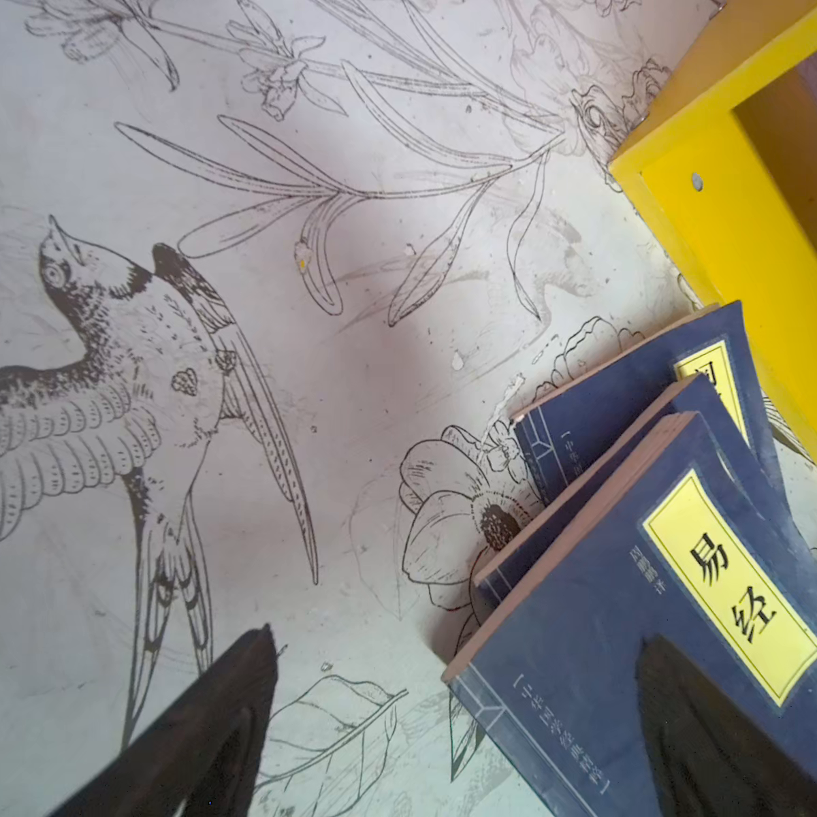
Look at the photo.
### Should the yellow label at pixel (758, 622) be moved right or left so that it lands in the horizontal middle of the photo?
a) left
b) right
a

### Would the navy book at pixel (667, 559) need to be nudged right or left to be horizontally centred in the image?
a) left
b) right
a

